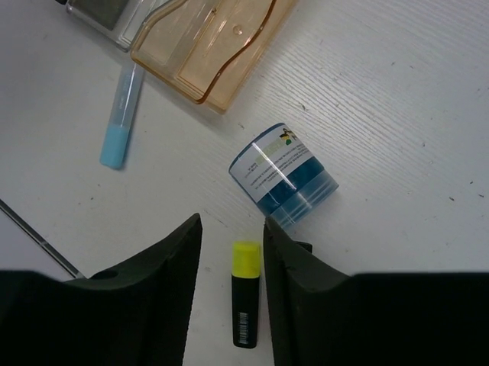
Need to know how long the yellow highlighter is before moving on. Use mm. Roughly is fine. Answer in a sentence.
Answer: I make the yellow highlighter about 105 mm.
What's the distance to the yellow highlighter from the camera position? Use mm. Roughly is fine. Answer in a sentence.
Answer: The yellow highlighter sits about 286 mm away.
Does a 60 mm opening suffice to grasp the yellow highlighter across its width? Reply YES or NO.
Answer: YES
